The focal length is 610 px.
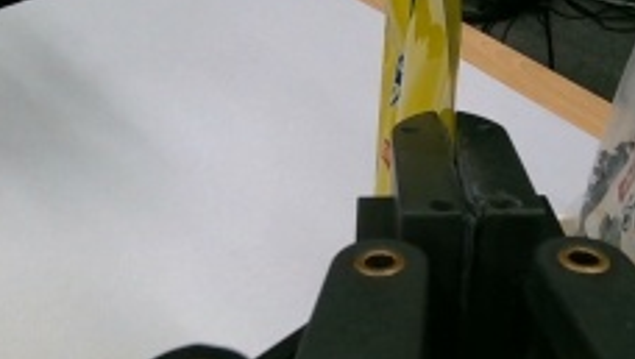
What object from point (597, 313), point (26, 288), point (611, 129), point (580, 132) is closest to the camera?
point (597, 313)

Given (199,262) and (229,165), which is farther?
(229,165)

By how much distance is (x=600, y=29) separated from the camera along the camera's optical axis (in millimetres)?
1723

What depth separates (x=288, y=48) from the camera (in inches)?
22.39

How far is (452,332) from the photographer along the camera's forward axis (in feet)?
0.27

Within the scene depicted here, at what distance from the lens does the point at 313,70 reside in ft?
1.78

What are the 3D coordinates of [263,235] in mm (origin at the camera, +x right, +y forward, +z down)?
(-35, 421, 37)

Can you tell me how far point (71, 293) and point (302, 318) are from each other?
0.467 ft

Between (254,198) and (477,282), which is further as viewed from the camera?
(254,198)

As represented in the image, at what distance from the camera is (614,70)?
62.34 inches

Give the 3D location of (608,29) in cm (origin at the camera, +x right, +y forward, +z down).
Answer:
(88.7, 172.2, -45.6)

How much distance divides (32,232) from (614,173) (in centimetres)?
36.5

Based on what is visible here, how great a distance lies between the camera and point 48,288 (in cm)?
39.9

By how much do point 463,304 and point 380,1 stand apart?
1.989 feet

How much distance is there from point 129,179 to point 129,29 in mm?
200

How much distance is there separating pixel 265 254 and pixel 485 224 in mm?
340

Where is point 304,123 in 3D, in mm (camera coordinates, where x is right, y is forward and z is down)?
(-9, 495, -46)

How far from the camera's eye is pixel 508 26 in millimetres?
1736

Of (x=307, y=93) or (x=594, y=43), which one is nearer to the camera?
(x=307, y=93)

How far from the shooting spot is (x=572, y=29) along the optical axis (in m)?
1.73

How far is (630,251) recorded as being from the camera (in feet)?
0.81

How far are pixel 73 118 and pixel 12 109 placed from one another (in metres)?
0.05

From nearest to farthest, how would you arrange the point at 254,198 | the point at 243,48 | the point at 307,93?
the point at 254,198, the point at 307,93, the point at 243,48
